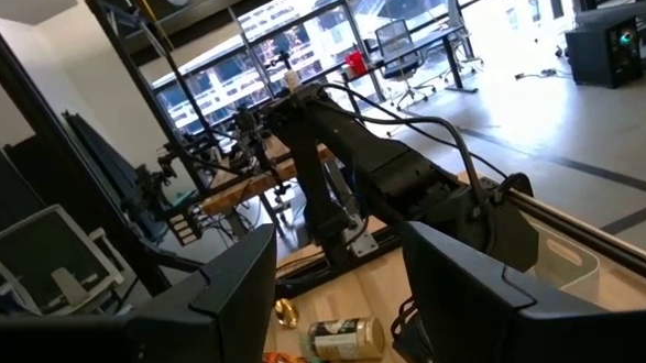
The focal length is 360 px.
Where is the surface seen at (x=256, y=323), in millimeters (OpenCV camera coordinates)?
(-15, 33, 83)

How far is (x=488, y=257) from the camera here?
0.082 metres

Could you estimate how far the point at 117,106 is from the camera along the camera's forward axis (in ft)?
11.766

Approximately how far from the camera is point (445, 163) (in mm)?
2944

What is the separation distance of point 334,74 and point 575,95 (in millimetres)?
2477

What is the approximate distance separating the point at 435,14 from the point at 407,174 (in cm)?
467.4

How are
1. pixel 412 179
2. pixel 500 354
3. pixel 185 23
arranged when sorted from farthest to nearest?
pixel 185 23 → pixel 412 179 → pixel 500 354

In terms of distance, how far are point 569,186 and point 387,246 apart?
1793 mm

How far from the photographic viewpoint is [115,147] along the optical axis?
3686 mm

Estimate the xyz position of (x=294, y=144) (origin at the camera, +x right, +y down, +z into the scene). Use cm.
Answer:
(-4.5, -5.8, 56.3)

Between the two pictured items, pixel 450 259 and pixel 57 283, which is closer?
pixel 450 259

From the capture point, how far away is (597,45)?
9.292 ft

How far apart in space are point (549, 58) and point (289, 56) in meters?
2.866

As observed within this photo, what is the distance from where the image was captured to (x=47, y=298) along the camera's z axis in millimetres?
2184

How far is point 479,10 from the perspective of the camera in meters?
4.242

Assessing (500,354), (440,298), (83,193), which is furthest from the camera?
(83,193)

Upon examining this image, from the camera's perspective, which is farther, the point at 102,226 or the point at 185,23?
the point at 185,23

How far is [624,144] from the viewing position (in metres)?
2.173

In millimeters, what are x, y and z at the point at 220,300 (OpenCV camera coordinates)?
(-18, 21, 62)

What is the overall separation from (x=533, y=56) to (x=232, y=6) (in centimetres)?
349.9

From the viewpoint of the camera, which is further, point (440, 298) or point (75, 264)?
point (75, 264)

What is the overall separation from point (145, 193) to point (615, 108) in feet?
10.340

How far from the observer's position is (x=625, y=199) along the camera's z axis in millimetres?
1787
